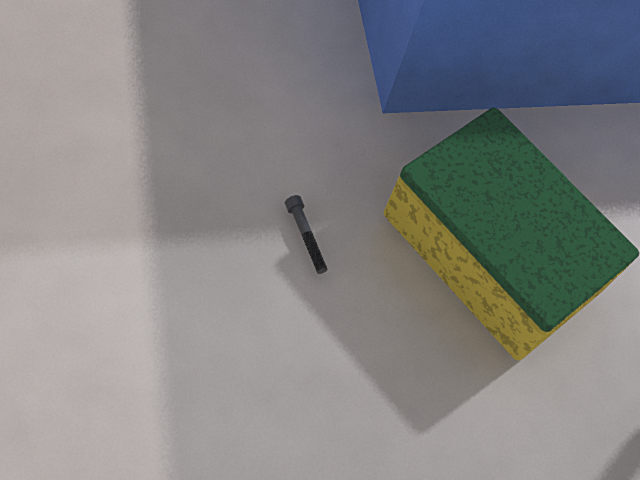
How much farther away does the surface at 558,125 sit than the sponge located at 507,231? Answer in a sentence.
The front-to-back separation from the sponge located at 507,231 back to the surface at 558,125 is 7.9 centimetres.

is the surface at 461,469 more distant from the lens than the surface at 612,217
no

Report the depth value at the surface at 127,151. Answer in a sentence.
From the lens, the surface at 127,151 is about 41.2 centimetres away.

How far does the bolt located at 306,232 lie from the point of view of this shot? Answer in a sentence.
From the lens, the bolt located at 306,232 is about 40.0 centimetres away.

